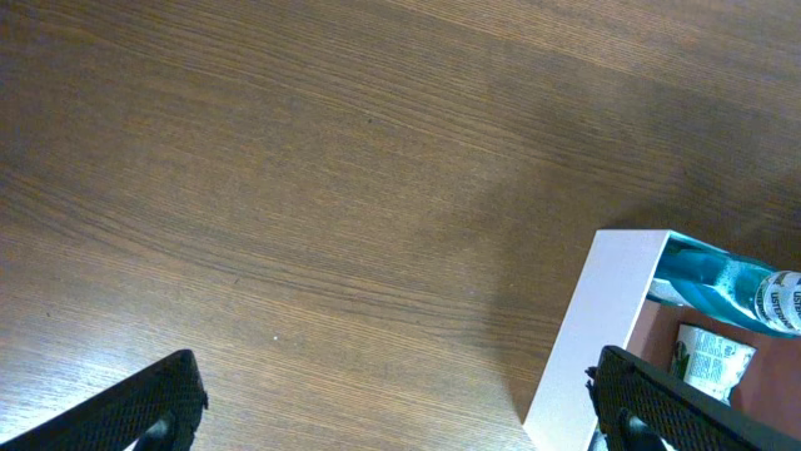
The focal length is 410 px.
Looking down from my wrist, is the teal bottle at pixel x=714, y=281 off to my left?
no
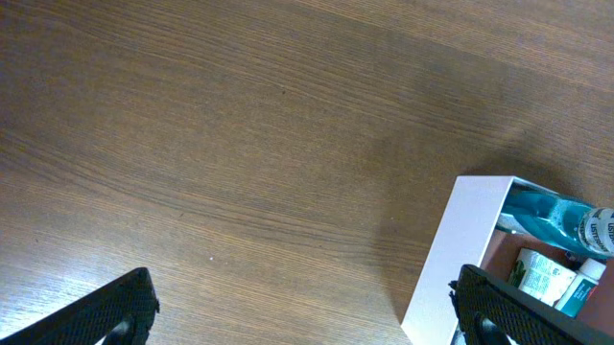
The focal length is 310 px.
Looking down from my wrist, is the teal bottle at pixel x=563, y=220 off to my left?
no
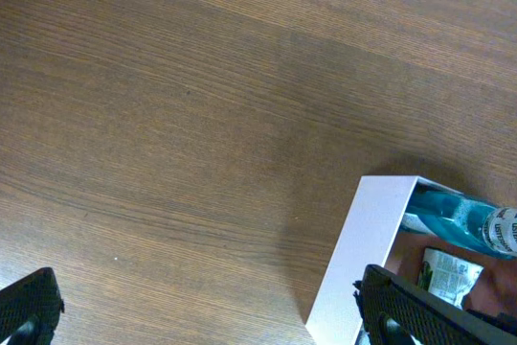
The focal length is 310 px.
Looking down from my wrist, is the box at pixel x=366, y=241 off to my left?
no
